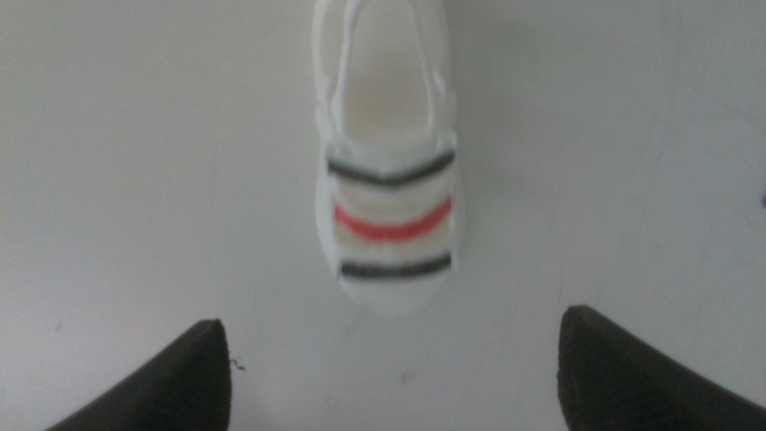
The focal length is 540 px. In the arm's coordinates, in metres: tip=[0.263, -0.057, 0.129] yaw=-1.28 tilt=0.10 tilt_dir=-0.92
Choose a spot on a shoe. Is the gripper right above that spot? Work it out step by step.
Shoe: at (389, 190)
Spot straight below the gripper: (375, 242)
Error right in the image ≈ 0.005 m
Error up in the image ≈ 0.018 m
Image right, in the arm's axes = (cos(yaw), sin(yaw)) = (cos(-1.28), sin(-1.28)) = (0.287, -0.958)
Image up, in the arm's axes = (-sin(yaw), cos(yaw)) = (0.958, 0.287)
Move = error right × image right + error up × image up = 0.005 × (0.287, -0.958) + 0.018 × (0.958, 0.287) = (0.019, 0.000) m
Target = tip + move = (0.263, -0.057) + (0.019, 0.000) = (0.282, -0.057) m
Distance to move = √(0.019² + 0.000²) = 0.019 m
Lined up (within 0.02 m)? 0.019 < 0.02, so yes
